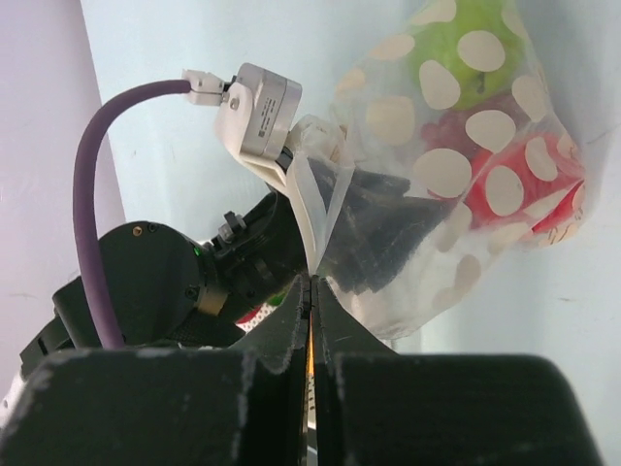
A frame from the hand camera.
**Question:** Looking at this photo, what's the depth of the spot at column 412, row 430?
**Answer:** 2.9 centimeters

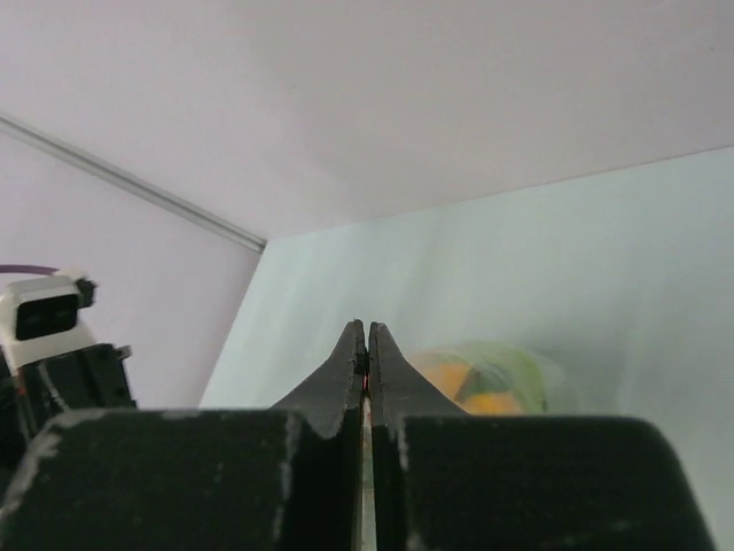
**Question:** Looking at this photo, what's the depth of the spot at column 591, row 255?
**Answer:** 36.4 centimeters

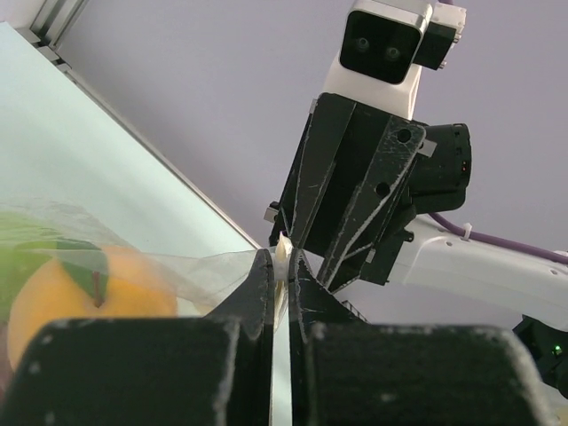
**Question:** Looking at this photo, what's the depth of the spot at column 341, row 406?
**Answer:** 2.9 centimeters

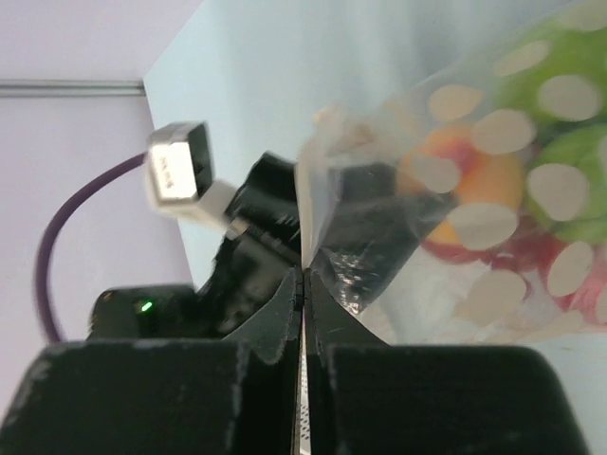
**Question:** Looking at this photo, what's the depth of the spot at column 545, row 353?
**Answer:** 33.7 centimeters

